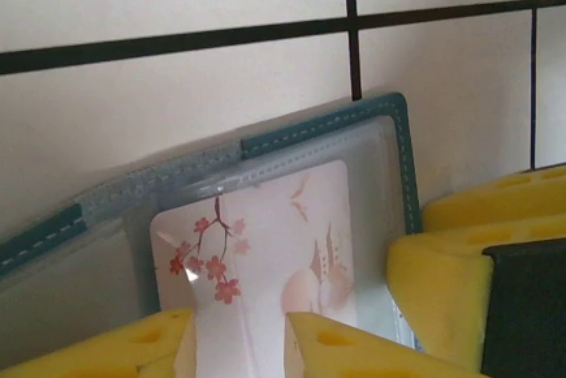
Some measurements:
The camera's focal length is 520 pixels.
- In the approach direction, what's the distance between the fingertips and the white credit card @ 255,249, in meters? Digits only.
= 0.027
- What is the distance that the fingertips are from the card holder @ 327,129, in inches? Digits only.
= 2.4
